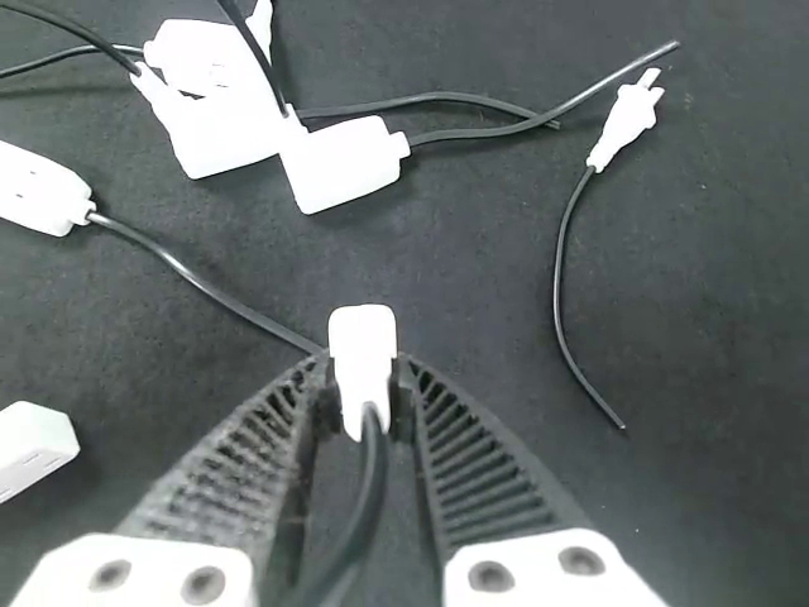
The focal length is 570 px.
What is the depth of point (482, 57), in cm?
28.9
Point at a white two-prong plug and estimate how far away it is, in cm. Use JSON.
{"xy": [363, 345], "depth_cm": 13.1}
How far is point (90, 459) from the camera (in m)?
0.23
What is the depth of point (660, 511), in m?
0.22
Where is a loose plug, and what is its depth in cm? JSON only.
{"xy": [628, 114], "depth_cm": 26.0}
